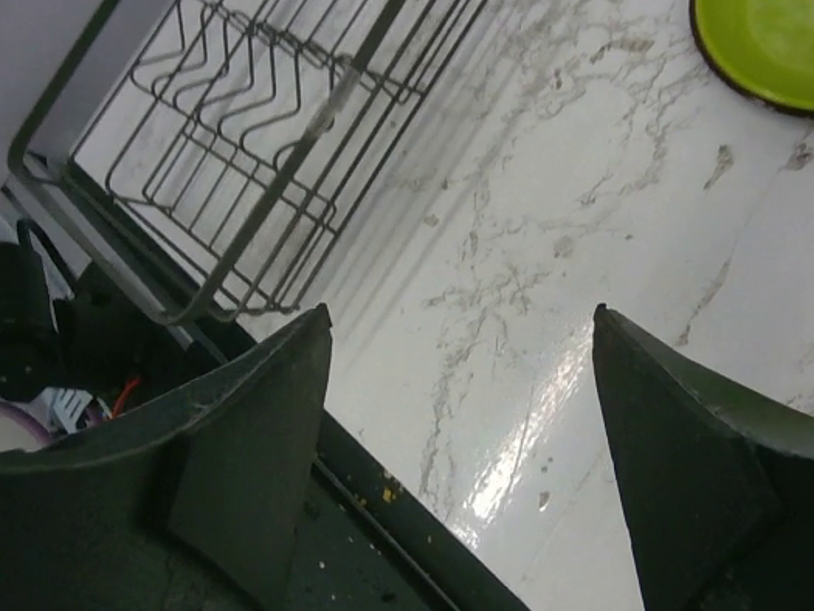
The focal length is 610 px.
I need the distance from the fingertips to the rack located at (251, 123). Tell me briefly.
About 0.413 m straight-line.

